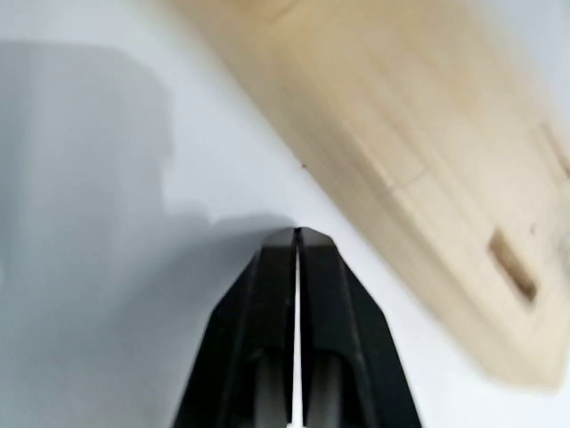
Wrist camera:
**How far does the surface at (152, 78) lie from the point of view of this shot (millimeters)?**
79mm

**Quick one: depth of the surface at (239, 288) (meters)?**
0.068m

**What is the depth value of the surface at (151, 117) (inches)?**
3.1in

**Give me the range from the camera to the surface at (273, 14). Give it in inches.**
3.0in

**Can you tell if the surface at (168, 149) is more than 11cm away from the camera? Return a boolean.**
false

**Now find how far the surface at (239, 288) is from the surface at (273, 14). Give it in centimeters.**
7.5cm

